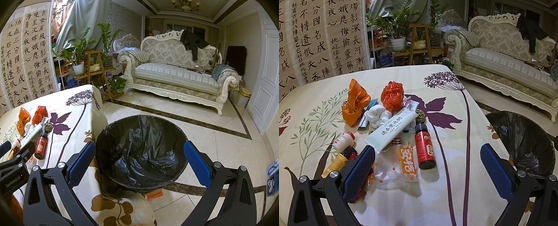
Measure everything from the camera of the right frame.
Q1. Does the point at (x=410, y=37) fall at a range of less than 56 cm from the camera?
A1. no

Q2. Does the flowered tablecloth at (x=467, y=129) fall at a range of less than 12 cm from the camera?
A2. no

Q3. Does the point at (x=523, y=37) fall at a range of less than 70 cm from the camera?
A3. no

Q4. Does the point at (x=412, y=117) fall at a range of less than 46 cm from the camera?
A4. yes

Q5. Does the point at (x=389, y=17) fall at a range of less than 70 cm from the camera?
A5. no

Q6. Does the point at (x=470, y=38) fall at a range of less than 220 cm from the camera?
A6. yes

